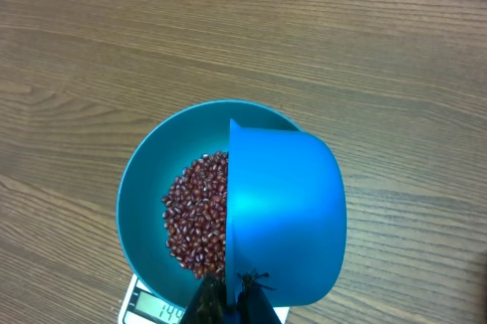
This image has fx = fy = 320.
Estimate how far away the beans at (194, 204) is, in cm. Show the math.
Actual size ~ 10.4 cm
Edges: (192, 271), (196, 160)
Apparent size = sqrt((196 - 192)**2 + (271 - 160)**2) = 111 px
Distance = focal length * actual size / apparent size = 320 * 10.4 / 111 = 30.0 cm
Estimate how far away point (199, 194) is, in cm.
29.9
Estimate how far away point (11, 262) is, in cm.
36.2
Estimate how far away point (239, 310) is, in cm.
7.8
